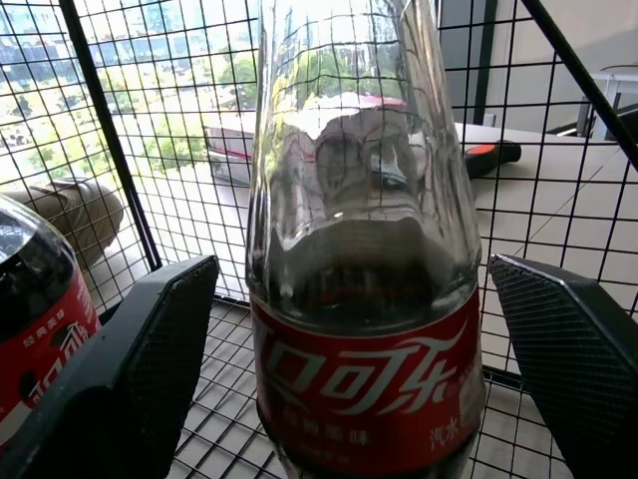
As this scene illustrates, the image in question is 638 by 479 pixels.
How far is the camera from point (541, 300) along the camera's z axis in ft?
0.260

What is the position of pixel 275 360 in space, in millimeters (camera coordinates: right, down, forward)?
(-8, 23, 74)

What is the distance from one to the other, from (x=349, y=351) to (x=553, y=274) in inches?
1.80

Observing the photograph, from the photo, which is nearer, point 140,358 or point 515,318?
point 140,358

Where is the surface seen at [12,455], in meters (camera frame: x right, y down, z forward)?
(-0.038, 0.027, 0.048)

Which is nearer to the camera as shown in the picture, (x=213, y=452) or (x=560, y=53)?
(x=560, y=53)

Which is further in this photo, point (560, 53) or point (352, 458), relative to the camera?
point (560, 53)

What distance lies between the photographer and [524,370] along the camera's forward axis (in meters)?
0.085

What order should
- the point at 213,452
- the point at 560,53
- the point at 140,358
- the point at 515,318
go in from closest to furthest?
the point at 140,358
the point at 515,318
the point at 560,53
the point at 213,452

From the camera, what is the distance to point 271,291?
0.245 feet

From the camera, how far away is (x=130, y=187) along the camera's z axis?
0.277 meters

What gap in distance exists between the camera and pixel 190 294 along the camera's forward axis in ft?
0.268

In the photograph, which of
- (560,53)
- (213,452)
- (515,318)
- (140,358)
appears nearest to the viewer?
(140,358)

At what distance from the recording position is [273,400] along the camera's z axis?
0.251ft

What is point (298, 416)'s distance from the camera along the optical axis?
7.2cm

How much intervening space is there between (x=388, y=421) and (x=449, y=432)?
0.013 metres

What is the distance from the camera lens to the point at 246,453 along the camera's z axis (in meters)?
0.176

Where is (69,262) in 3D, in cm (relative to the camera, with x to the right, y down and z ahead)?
(-6.7, 0.6, 10.4)

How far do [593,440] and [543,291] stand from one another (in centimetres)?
2.7

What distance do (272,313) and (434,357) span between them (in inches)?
1.19

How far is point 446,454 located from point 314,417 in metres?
0.025

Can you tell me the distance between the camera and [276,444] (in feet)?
0.262
